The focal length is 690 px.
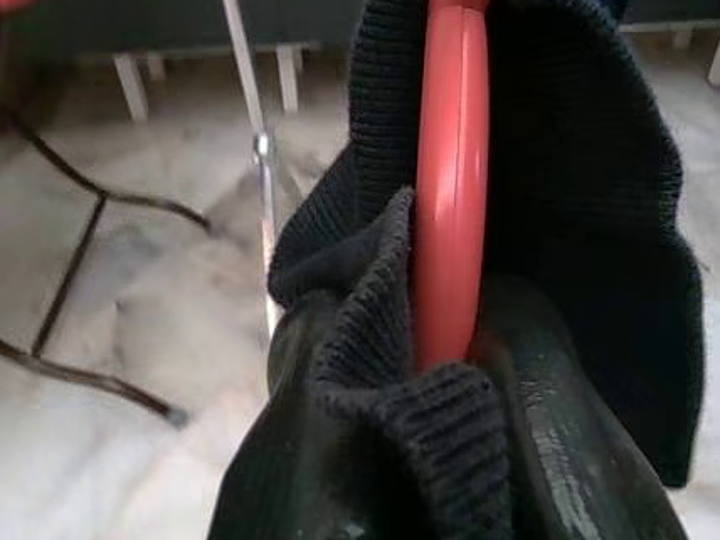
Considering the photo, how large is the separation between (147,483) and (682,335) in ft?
3.113

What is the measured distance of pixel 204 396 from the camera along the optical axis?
1.049m

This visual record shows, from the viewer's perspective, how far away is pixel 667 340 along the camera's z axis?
0.346ft

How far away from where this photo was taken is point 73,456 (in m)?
0.979

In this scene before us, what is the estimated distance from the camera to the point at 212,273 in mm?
1273

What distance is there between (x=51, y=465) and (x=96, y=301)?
342 mm

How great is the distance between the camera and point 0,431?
1019mm

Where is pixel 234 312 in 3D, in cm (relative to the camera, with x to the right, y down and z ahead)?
(-21.8, 7.4, 119.1)

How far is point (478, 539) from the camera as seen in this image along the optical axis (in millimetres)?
64

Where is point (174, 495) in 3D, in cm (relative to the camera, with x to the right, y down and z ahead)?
(-25.3, 30.7, 92.6)

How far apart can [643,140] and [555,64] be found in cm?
1.5

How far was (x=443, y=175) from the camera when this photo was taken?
0.244ft

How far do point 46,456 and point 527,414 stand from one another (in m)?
1.062

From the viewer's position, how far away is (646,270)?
0.100 m

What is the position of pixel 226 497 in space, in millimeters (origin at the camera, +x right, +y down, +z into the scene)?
(-13, 22, 66)

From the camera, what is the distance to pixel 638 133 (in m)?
0.088

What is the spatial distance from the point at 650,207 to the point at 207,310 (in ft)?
3.771

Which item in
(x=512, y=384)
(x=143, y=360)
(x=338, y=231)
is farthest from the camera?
(x=143, y=360)

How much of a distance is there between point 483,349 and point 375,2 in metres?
0.044

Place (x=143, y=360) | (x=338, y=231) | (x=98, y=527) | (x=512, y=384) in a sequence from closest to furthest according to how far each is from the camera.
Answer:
(x=512, y=384)
(x=338, y=231)
(x=98, y=527)
(x=143, y=360)

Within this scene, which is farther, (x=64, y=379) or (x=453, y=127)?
(x=64, y=379)

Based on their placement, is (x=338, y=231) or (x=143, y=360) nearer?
(x=338, y=231)

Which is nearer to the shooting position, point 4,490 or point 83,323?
point 4,490
